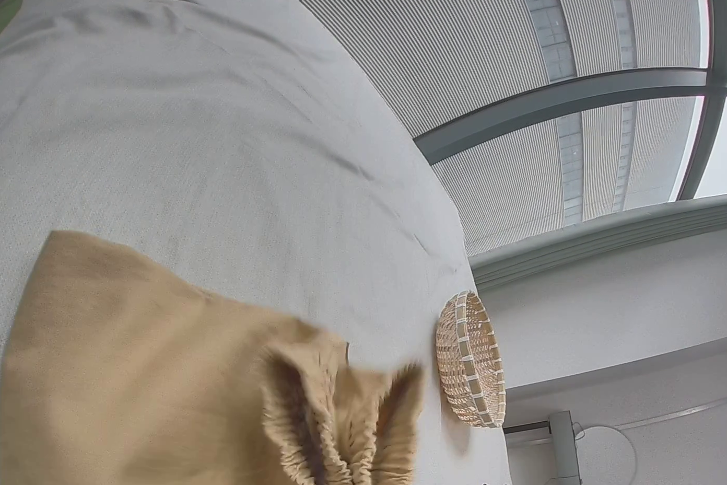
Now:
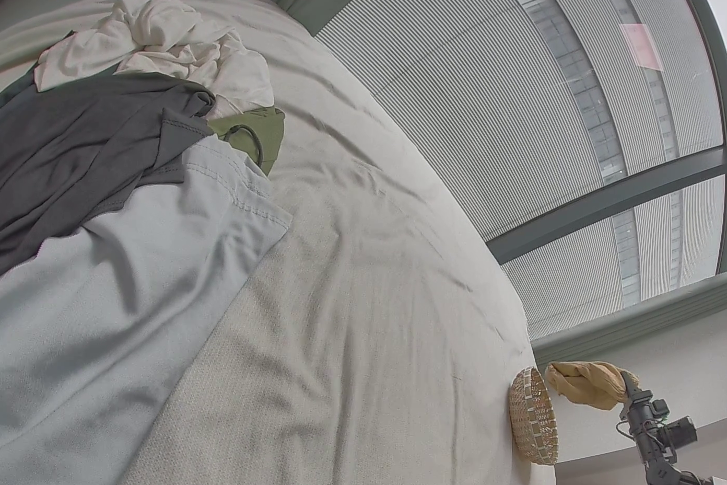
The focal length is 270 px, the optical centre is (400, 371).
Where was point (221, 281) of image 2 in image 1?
out of view
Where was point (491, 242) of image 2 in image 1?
[418, 138]
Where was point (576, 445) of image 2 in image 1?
[517, 367]
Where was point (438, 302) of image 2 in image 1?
[285, 186]
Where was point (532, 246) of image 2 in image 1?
[466, 145]
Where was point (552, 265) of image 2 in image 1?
[489, 170]
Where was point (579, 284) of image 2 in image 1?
[520, 195]
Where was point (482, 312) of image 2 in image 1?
[391, 213]
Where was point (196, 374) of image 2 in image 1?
out of view
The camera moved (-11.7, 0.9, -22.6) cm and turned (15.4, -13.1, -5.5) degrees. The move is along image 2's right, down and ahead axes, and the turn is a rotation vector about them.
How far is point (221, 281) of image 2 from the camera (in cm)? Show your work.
Same point in image 1: out of view, so can't triangulate
Estimated depth ~ 18.2 cm
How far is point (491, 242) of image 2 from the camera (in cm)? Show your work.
Same point in image 1: (418, 138)
Lens distortion: too large to triangulate
Estimated depth ~ 143.2 cm
